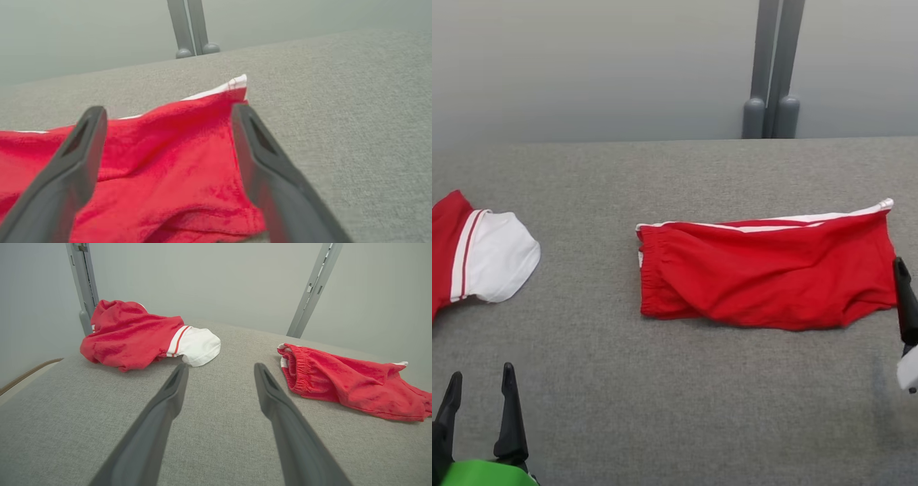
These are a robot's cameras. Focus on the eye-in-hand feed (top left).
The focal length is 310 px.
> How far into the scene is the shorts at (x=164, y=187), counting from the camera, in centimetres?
22.5 centimetres from the camera.
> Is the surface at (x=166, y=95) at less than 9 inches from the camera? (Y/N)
N.
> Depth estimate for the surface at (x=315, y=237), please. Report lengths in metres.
Somewhere near 0.072 metres.
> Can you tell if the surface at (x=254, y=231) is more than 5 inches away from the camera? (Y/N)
Y.
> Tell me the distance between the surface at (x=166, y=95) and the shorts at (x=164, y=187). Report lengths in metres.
It comes to 0.159 metres.
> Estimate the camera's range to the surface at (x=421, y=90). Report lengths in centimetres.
About 31.9 centimetres.
